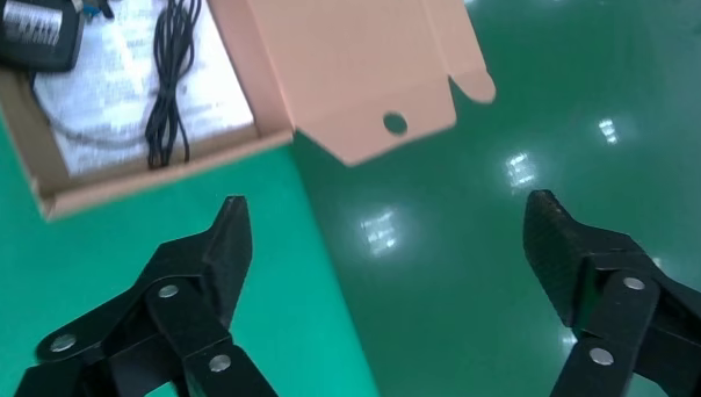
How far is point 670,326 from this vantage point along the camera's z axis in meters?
0.100

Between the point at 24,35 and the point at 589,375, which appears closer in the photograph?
the point at 589,375

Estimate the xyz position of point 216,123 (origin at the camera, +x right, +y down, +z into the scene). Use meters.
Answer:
(-0.107, -0.060, 0.404)

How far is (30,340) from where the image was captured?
1.028ft

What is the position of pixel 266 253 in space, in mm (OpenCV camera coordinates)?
(-68, 45, 413)

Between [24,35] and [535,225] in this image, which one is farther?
[24,35]

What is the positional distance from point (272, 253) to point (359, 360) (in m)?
0.125

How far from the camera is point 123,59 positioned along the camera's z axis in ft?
1.215

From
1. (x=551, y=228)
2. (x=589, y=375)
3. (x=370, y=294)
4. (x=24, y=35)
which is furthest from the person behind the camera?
(x=370, y=294)

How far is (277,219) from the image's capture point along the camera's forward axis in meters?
0.425

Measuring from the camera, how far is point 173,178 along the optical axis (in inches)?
14.49

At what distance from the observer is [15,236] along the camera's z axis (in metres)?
0.318

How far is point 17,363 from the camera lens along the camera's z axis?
0.308 meters

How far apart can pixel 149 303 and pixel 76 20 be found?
1.007ft

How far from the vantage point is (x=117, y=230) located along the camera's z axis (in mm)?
352

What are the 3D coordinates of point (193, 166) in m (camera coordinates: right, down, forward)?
(-0.115, -0.023, 0.370)

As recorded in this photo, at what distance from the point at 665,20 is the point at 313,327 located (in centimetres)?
71.0

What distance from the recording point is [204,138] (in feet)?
1.303

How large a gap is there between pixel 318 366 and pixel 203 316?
0.344m

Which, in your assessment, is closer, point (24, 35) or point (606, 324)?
point (606, 324)

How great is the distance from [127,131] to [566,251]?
328 millimetres

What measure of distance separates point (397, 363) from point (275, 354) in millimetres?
126

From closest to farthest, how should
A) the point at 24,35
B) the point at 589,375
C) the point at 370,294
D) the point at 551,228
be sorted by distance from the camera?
the point at 589,375, the point at 551,228, the point at 24,35, the point at 370,294
